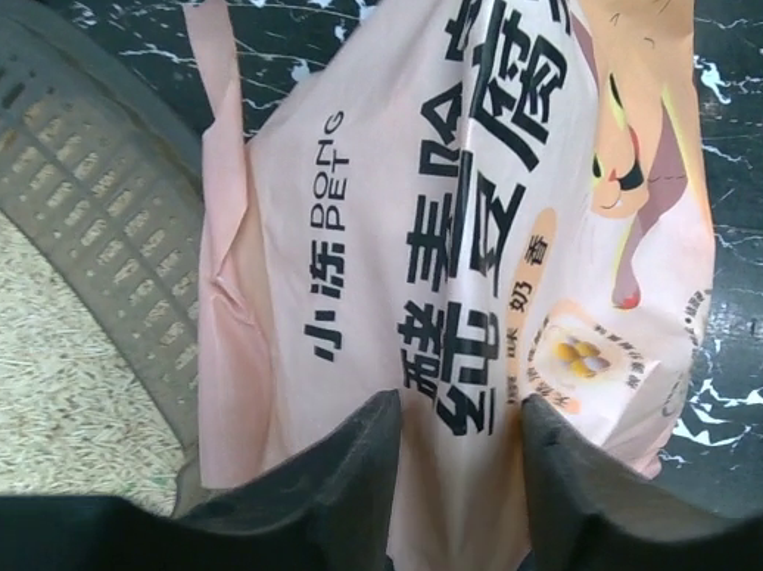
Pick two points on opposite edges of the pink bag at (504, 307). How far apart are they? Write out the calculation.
True span ≈ 17.2 cm
Edges: (199, 318), (707, 301)
Span in pixels = √((707 − 199)² + (318 − 301)²) = 508 px
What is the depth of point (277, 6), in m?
0.301
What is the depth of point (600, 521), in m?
0.073
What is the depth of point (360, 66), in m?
0.152
